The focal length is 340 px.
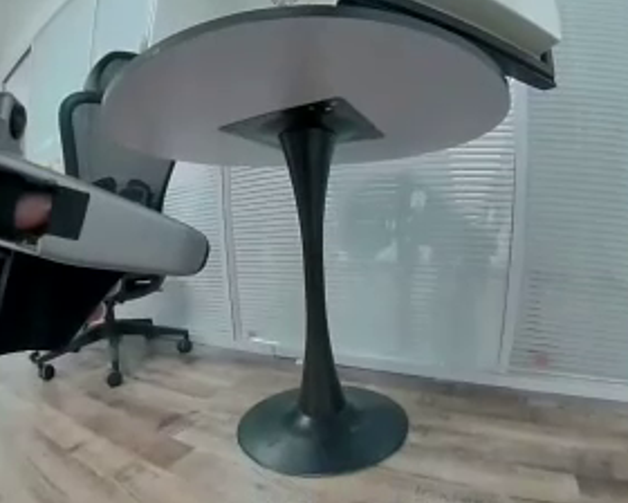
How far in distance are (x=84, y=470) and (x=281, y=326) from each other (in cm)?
78.4

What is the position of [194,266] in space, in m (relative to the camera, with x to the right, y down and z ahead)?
(-0.056, 0.005, 0.159)

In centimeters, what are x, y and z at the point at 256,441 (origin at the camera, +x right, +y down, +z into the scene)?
(-13.3, 40.7, 66.2)

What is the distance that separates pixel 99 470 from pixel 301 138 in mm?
815

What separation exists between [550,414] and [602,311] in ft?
1.045

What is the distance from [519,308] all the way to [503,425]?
339 mm

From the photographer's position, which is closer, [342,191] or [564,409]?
[564,409]

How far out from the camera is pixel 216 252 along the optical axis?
53.70 inches

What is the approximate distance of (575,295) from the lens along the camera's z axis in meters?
0.763

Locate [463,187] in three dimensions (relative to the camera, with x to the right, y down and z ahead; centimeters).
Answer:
(40.6, -19.0, 91.5)

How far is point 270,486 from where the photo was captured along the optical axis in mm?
522

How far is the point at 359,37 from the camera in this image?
0.376 metres

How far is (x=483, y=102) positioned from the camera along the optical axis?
0.531 meters

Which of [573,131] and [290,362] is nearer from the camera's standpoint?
[573,131]

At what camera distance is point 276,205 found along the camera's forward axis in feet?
3.982

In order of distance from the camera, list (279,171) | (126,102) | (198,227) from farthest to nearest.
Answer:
(198,227) > (279,171) > (126,102)

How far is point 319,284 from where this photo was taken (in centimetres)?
70.8

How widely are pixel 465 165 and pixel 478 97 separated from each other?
425 millimetres

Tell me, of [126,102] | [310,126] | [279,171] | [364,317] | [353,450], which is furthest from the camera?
[279,171]

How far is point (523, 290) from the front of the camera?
83.1 centimetres

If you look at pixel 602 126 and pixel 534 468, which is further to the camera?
pixel 602 126

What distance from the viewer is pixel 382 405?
2.512ft

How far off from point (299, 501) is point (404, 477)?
202mm
